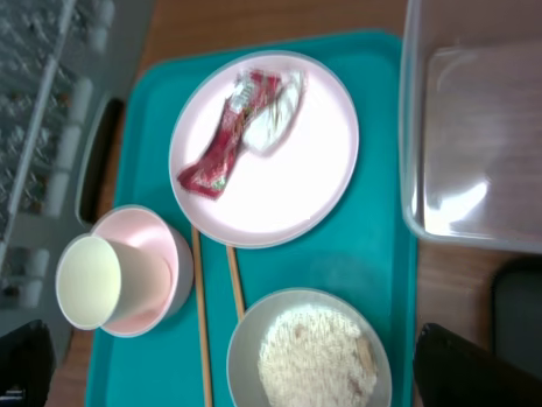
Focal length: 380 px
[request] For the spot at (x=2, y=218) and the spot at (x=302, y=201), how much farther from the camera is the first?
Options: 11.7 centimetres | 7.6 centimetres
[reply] 11.7 centimetres
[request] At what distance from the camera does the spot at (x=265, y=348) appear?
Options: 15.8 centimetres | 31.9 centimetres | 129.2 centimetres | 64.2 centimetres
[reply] 31.9 centimetres
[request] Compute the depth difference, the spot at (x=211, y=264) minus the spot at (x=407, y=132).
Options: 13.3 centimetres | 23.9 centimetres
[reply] 13.3 centimetres
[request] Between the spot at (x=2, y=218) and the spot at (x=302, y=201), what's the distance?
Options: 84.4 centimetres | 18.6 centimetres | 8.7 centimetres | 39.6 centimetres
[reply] 39.6 centimetres
